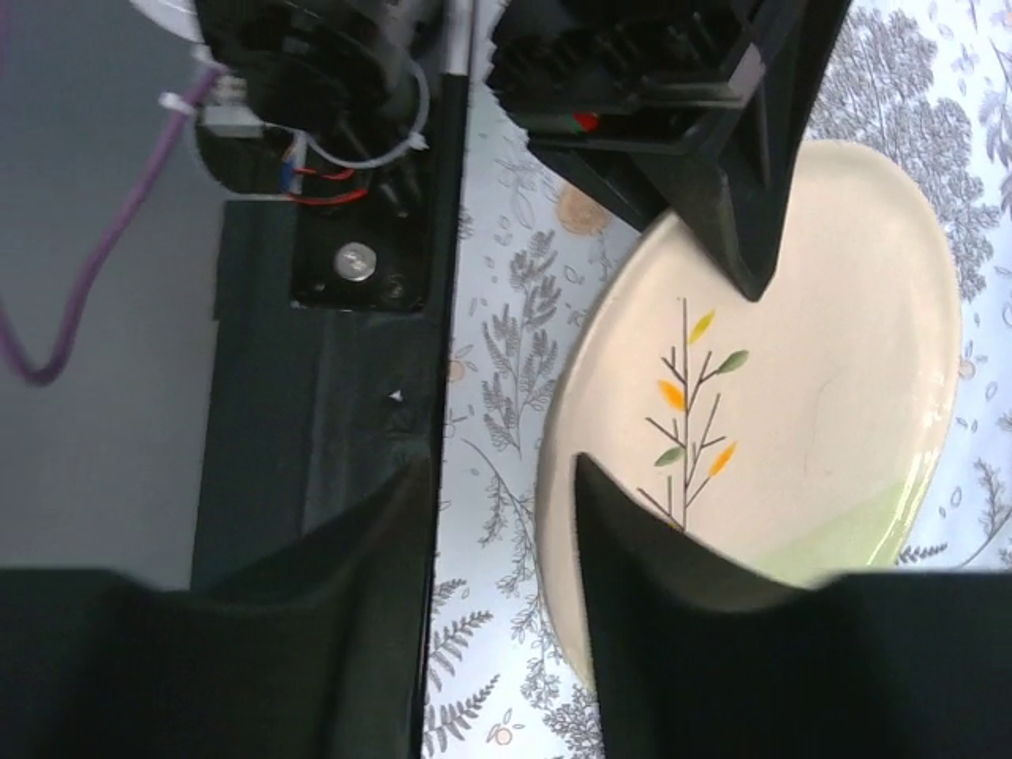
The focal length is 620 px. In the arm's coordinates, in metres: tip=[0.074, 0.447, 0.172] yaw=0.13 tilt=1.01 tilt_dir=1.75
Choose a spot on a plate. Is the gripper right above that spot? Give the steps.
Plate: at (775, 426)
Going straight down, the gripper lands at: (532, 469)
Gap right in the image ≈ 0.089 m
Gap up in the image ≈ 0.015 m
Image right, in the arm's axes = (cos(yaw), sin(yaw)) = (cos(0.13), sin(0.13)) = (0.992, 0.130)
Image up, in the arm's axes = (-sin(yaw), cos(yaw)) = (-0.130, 0.992)
Move = gap right × image right + gap up × image up = 0.089 × (0.992, 0.130) + 0.015 × (-0.130, 0.992) = (0.086, 0.026) m
Target = tip + move = (0.074, 0.447) + (0.086, 0.026) = (0.160, 0.473) m
Distance to move = √(0.086² + 0.026²) = 0.090 m
Lined up (within 0.02 m)? 0.090 ≥ 0.02, so no
